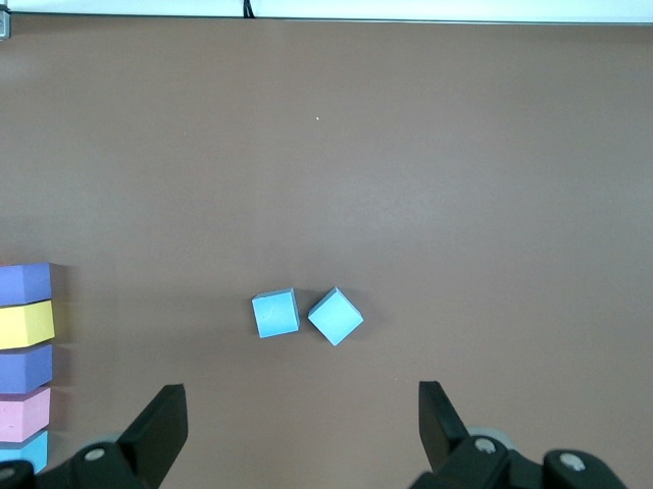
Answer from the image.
A gripper closing on the blue block at <334, 315> needs an opening of about 62mm.
From the blue block at <334, 315> to the purple block at <23, 282> it is 473mm.
